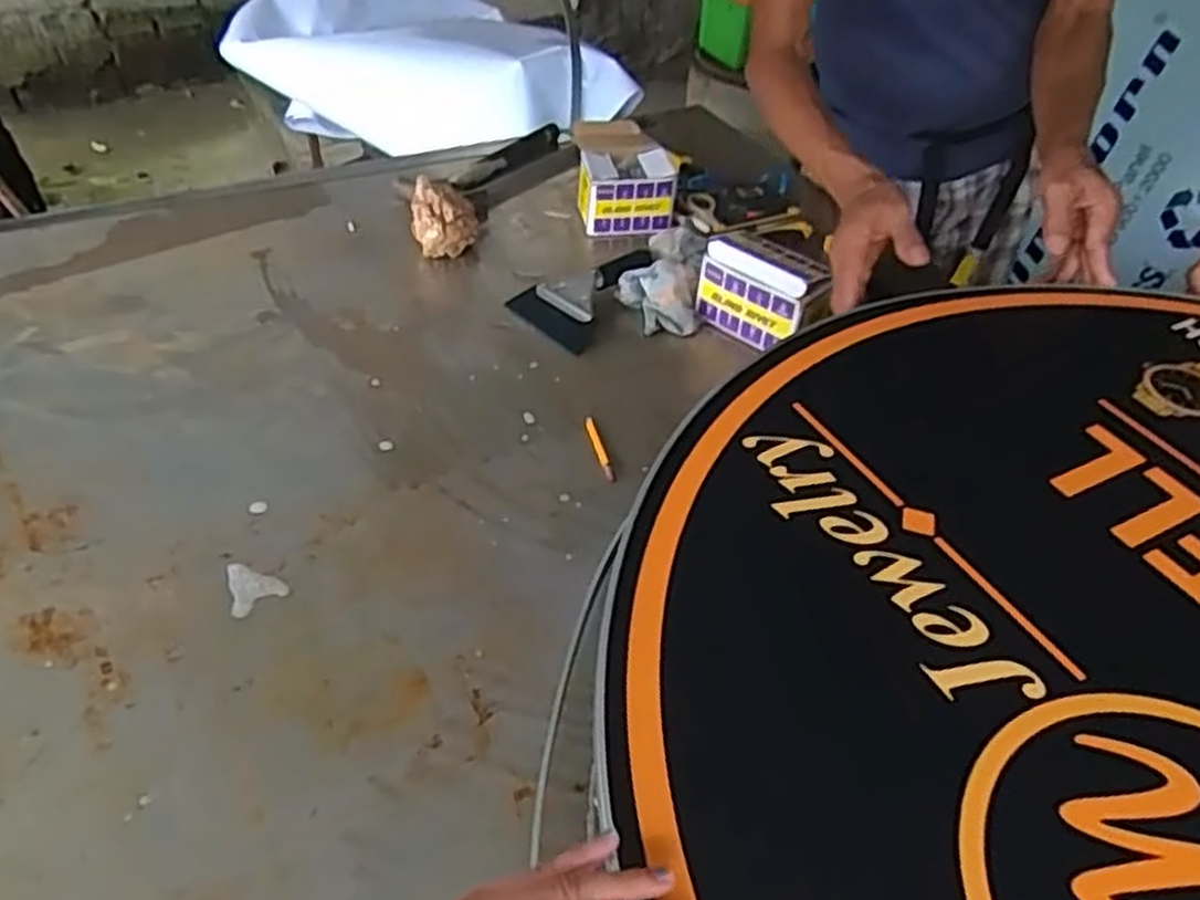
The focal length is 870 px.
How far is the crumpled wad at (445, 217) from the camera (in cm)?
106.6
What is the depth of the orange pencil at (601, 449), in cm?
82.5
